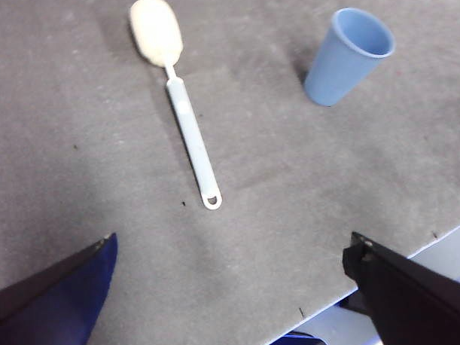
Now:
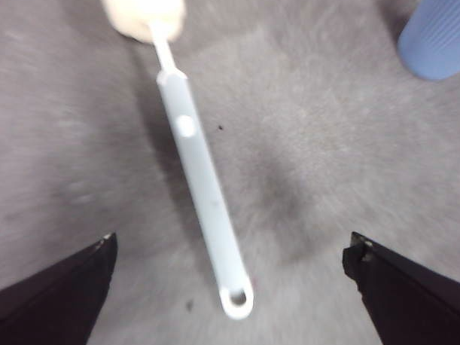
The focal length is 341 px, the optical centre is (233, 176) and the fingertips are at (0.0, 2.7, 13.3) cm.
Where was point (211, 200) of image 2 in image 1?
[198, 146]
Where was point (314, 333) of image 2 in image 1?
[255, 223]
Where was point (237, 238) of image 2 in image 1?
[212, 169]
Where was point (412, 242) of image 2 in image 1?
[311, 186]
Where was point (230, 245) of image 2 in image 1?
[209, 172]
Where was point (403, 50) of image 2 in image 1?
[306, 88]
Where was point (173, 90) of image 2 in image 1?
[175, 88]
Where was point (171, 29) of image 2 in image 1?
[174, 57]
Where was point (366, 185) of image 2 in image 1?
[285, 154]
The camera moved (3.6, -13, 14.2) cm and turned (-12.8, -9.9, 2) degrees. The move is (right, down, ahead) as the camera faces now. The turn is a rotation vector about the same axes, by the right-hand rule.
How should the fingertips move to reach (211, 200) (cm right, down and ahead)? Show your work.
Same point in image 1: (198, 146)
Lens distortion: small
Corrected for the turn = (198, 146) rotated by (12.8, 9.9, -2) degrees = (255, 67)
Parallax in y = 67 - 200 = -133 px
Pixels from centre = 67 - 176 = -109 px
Depth = (focal length * move down - pixels from centre * move ahead) / parallax = (341 * (-13) - (-109) * 14.2) / (-133) = (-4433 - (-1547.8)) / (-133) = -2885.2 / (-133) = 21.7 cm
Right of the camera = (x - centre x) * depth / focal length = (211 - 233) * 21.7 / 341 = -1.4 cm
Down from the camera = (y - centre y) * depth / focal length = (200 - 176) * 21.7 / 341 = 1.5 cm
Offset = (right, down, depth) - fingertips = (-1.4, 1.5, 21.7) - (0.0, 2.7, 13.3) = (-1.4, -1.2, 8.4) cm
Between the fingers? no
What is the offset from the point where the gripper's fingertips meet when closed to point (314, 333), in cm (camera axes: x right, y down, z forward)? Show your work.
Same point in image 1: (255, 223)
Lens distortion: small
Corrected for the turn = (255, 223) rotated by (12.8, 9.9, -2) degrees = (316, 145)
Parallax in y = 145 - 333 = -188 px
Pixels from centre = 145 - 176 = -31 px
Depth = (focal length * move down - pixels from centre * move ahead) / parallax = (341 * (-13) - (-31) * 14.2) / (-188) = (-4433 - (-440.2)) / (-188) = -3992.8 / (-188) = 21.2 cm
Right of the camera = (x - centre x) * depth / focal length = (314 - 233) * 21.2 / 341 = 5.0 cm
Down from the camera = (y - centre y) * depth / focal length = (333 - 176) * 21.2 / 341 = 9.8 cm
Offset = (right, down, depth) - fingertips = (5.0, 9.8, 21.2) - (0.0, 2.7, 13.3) = (5.0, 7.1, 7.9) cm
Between the fingers? no
